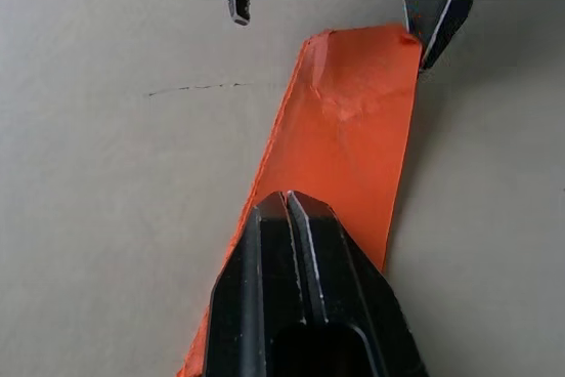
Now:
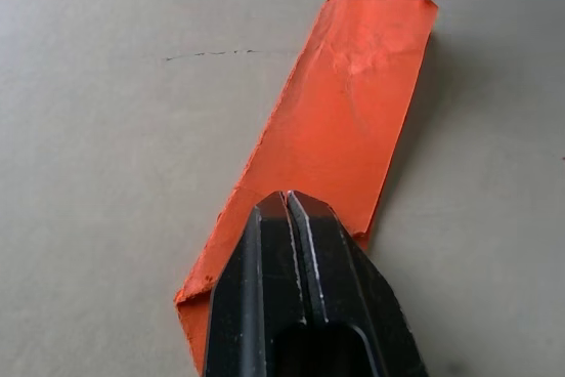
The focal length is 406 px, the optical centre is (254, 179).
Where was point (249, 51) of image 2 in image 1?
[235, 85]
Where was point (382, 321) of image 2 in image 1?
on the gripper
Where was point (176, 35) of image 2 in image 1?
[158, 68]
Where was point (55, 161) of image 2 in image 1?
[31, 210]
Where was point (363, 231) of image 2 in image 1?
hidden
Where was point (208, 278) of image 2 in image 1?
hidden
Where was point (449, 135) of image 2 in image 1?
[446, 171]
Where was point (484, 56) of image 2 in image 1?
[473, 88]
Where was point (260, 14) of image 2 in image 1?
[245, 46]
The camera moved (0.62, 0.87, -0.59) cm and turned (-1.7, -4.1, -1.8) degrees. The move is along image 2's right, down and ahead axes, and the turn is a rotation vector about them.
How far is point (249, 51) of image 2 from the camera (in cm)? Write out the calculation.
Match in image 1: (235, 85)
Lens distortion: small
Corrected for the turn = (235, 85) rotated by (1.7, 4.1, 1.8) degrees = (267, 72)
Shift in y = 72 - 51 = 21 px
Pixels from centre = 72 - 179 = -107 px
Depth = (focal length × move down - pixels from centre × move ahead) / shift = (406 × 0.87 - (-107) × (-0.59)) / 21 = (353.22 - 63.13) / 21 = 290.09 / 21 = 13.8 cm
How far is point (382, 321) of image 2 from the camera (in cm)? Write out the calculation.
Match in image 1: it moves with the camera, so can't triangulate
Estimated depth ≈ 6.0 cm
